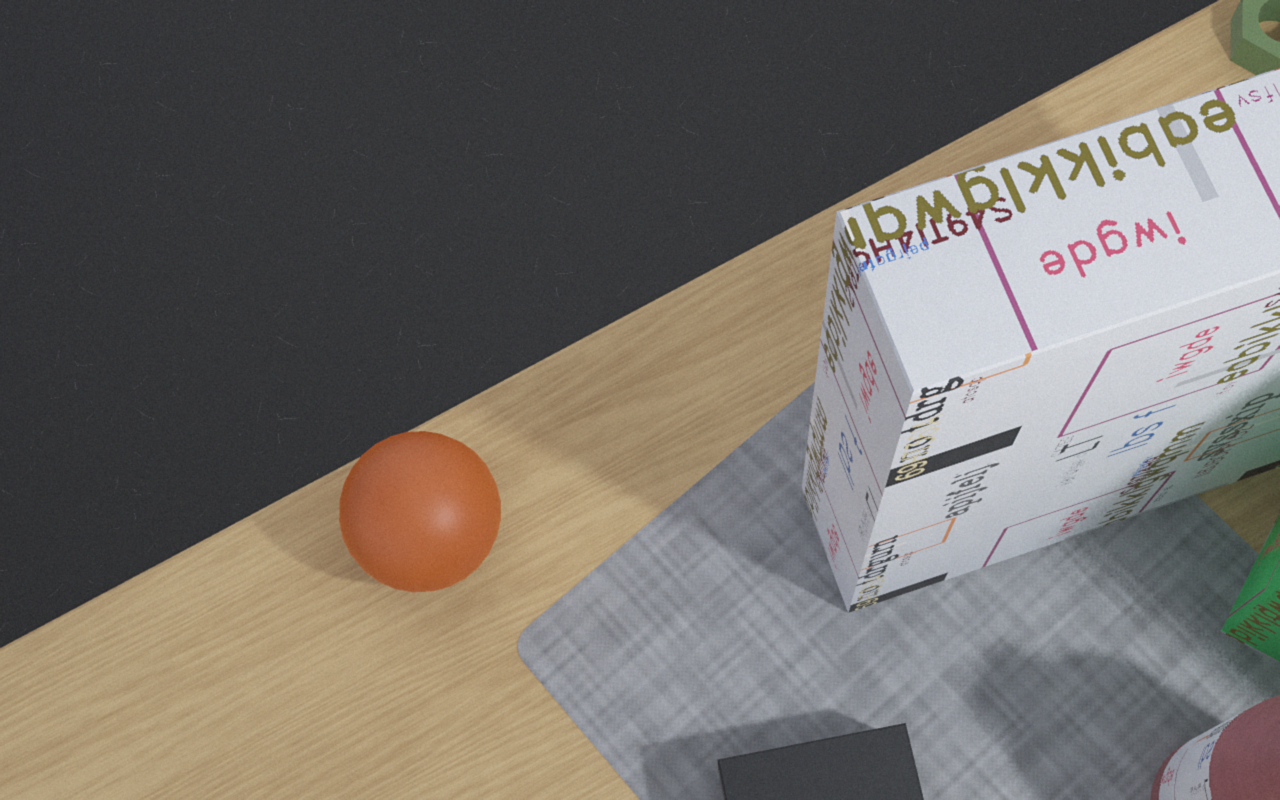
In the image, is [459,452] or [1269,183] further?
[459,452]

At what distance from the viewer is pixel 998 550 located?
675 millimetres

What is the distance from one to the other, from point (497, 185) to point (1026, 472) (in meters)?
1.154

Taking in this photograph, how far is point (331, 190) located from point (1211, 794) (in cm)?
125.2

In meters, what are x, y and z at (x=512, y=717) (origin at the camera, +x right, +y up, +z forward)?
(-0.053, -0.132, 0.689)

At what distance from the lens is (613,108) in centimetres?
168.1

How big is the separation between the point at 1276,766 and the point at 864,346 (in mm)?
209

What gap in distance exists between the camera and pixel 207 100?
67.34 inches

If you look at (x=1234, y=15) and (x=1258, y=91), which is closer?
(x=1258, y=91)

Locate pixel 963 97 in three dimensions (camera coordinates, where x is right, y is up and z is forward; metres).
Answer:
(0.325, 0.304, 1.662)

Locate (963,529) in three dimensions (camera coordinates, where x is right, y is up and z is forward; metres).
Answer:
(0.120, -0.048, 0.616)

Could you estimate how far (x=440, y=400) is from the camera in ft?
5.201

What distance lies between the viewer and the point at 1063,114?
76.8 centimetres

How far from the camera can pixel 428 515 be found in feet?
2.146

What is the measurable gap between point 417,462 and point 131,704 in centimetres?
16.8

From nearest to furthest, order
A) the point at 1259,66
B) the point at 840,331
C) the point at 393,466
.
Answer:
the point at 840,331, the point at 393,466, the point at 1259,66

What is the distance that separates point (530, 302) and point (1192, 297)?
3.938 feet

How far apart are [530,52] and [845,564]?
1.149 meters

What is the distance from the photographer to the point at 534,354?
1596 millimetres

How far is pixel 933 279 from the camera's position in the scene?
1.473 ft

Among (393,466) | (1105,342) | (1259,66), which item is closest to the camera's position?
(1105,342)

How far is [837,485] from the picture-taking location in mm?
613
